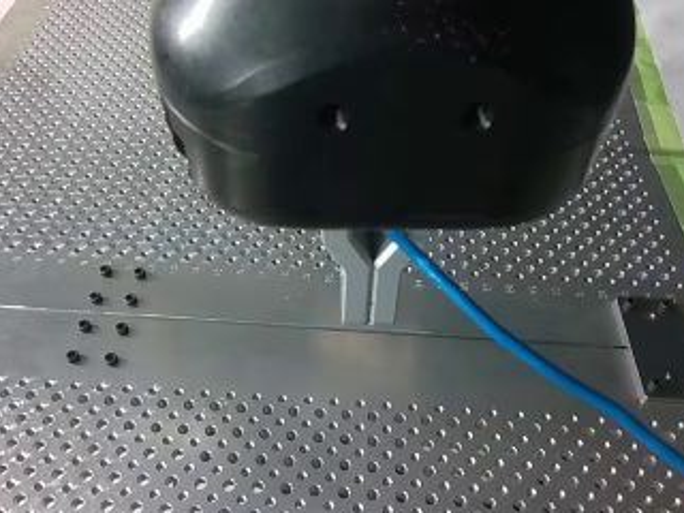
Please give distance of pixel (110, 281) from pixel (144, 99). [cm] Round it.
About 27 centimeters

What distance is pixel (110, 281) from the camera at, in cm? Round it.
About 56 centimeters

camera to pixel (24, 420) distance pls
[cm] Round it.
About 47 centimeters

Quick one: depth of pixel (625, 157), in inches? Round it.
About 28 inches

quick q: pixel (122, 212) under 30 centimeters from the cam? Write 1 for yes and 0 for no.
0

